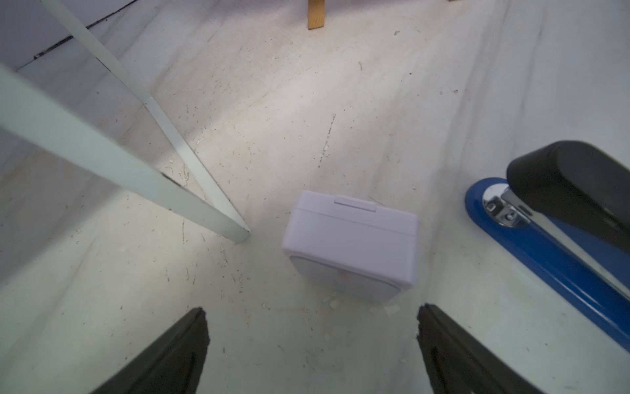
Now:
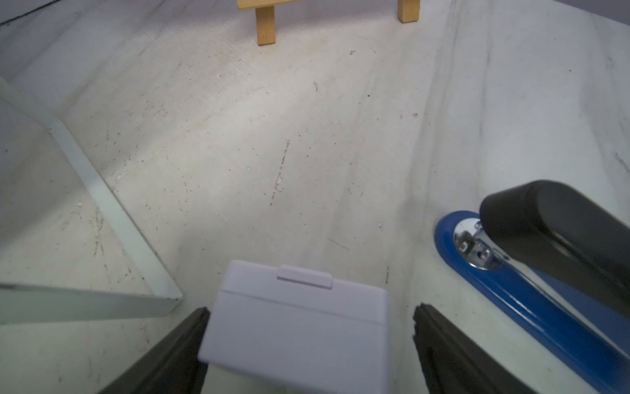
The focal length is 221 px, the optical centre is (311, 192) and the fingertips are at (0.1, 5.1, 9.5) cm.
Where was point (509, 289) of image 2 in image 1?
[532, 245]
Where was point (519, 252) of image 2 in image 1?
[540, 204]
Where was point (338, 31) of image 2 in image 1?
[383, 12]
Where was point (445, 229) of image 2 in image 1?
[475, 193]
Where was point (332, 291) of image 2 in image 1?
[376, 213]
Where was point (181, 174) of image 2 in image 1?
[246, 141]
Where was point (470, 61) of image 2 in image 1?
[519, 38]
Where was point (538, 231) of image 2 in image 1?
[556, 181]
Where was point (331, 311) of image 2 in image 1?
[375, 225]
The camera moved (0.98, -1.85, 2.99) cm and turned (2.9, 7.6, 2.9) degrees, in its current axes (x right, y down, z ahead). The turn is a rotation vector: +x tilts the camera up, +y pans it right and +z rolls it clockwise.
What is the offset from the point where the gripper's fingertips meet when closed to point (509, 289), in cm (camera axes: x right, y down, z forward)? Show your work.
Match in image 1: (532, 245)
Lens distortion: small
With the camera's turn undone = (532, 245) rotated by (-2.9, -7.6, -2.9) degrees = (484, 241)
Disparity in y = 241 − 289 = -48 px
Pixels from centre = 241 − 192 = 49 px
Depth = (focal length × move down − pixels from centre × move ahead) / disparity = (221 × (-1.85) − 49 × 2.99) / (-48) = (-408.85 − 146.51) / (-48) = -555.36 / (-48) = 11.6 cm
Right of the camera ≈ 10.5 cm
Down from the camera ≈ 4.8 cm
Offset = (right, down, depth) − fingertips = (10.5, 4.8, 11.6) − (0.1, 5.1, 9.5) = (10.4, -0.3, 2.1) cm
Between the fingers? no
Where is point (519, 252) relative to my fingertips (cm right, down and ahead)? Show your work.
Match in image 1: (540, 204)
Lens distortion: small
With the camera's turn undone = (540, 204) rotated by (-2.9, -7.6, -2.9) degrees = (487, 204)
Disparity in y = 204 − 252 = -48 px
Pixels from centre = 204 − 192 = 12 px
Depth = (focal length × move down − pixels from centre × move ahead) / disparity = (221 × (-1.85) − 12 × 2.99) / (-48) = (-408.85 − 35.88) / (-48) = -444.73 / (-48) = 9.3 cm
Right of the camera = (x − centre x) × depth / focal length = (519 − 311) × 9.3 / 221 = 8.8 cm
Down from the camera = (y − centre y) × depth / focal length = (252 − 192) × 9.3 / 221 = 2.5 cm
Offset = (right, down, depth) − fingertips = (8.8, 2.5, 9.3) − (0.1, 5.1, 9.5) = (8.7, -2.6, -0.2) cm
Between the fingers? no
